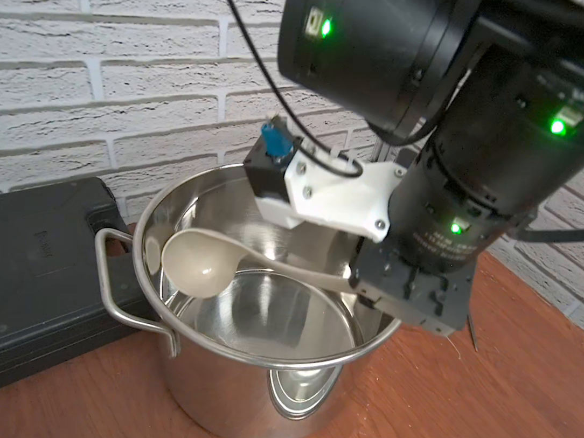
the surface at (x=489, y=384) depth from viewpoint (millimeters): 454
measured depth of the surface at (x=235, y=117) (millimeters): 632
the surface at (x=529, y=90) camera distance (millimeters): 140
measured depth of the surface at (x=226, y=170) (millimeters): 425
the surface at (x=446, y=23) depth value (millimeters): 142
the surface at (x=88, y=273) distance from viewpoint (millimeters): 410
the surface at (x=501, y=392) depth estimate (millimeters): 447
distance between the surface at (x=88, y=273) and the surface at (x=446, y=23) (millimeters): 410
